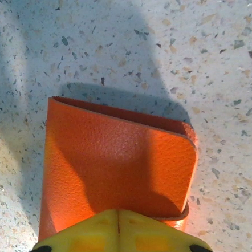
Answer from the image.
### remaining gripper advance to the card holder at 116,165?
10 mm

